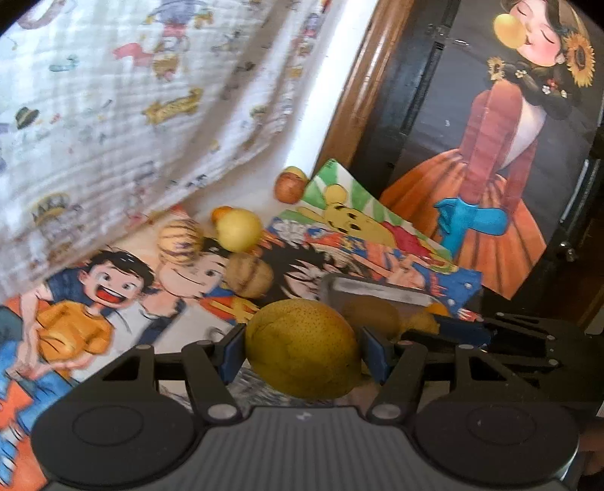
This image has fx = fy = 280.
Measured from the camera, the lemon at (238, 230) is 13in away.
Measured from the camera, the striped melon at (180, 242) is 11in away.
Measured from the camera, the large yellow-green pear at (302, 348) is 5in away.
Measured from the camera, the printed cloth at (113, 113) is 6in away.
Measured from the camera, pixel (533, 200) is 26in away.
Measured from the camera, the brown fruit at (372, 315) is 11in away.
